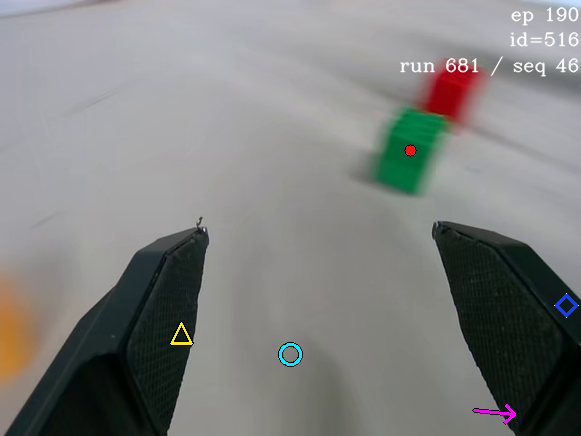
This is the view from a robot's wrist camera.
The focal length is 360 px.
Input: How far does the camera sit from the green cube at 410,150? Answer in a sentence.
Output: The distance between the lens and the green cube at 410,150 is 21.0cm.
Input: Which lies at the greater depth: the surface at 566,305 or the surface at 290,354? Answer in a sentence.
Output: Checking the surface at 566,305 against the surface at 290,354, the farther from the camera turns out to be the surface at 290,354.
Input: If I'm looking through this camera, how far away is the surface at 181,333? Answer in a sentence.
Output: Seen from the camera, the surface at 181,333 lies at a depth of 7.6cm.
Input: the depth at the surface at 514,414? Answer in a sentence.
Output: The surface at 514,414 is at a depth of 6.7cm.
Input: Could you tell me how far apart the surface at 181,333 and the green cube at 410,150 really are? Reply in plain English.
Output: Straight-line distance, the surface at 181,333 to the green cube at 410,150: 17.6cm.
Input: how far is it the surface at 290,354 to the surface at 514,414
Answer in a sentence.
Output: The 3D distance between the surface at 290,354 and the surface at 514,414 comes to 8.6cm.
